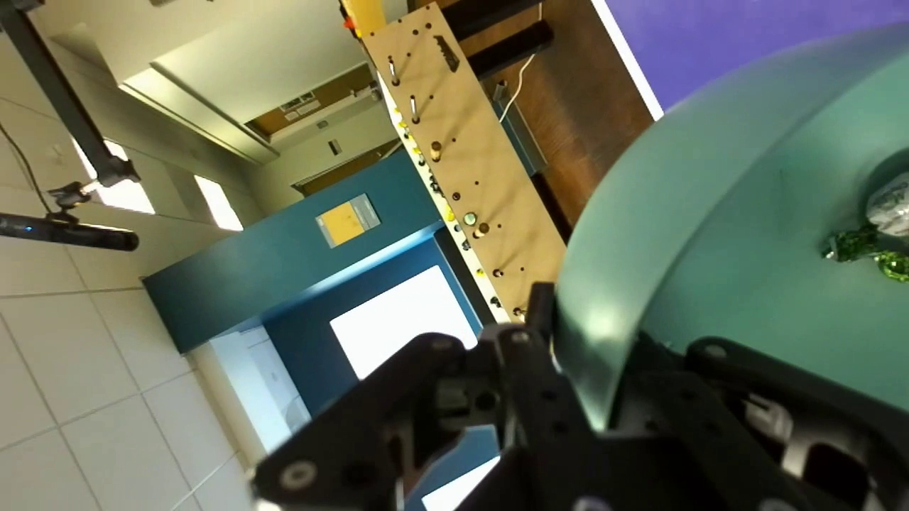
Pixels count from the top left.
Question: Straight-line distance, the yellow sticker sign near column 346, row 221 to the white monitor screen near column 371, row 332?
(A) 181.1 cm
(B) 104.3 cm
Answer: (B) 104.3 cm

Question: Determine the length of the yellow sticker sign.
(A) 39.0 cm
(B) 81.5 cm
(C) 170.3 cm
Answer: (A) 39.0 cm

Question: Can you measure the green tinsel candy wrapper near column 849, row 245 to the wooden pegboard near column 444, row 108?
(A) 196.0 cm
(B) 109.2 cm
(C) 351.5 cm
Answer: (A) 196.0 cm

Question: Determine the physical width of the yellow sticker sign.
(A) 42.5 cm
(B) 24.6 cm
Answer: (B) 24.6 cm

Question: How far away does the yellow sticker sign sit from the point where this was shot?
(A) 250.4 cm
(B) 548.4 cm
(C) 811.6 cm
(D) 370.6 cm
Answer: (D) 370.6 cm

